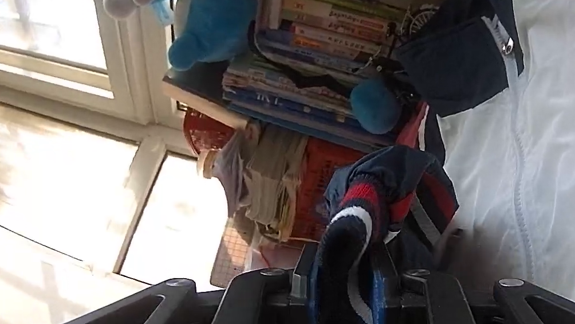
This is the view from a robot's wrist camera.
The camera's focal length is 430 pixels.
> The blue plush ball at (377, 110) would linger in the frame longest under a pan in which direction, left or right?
right
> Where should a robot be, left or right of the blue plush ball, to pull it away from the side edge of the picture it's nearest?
left
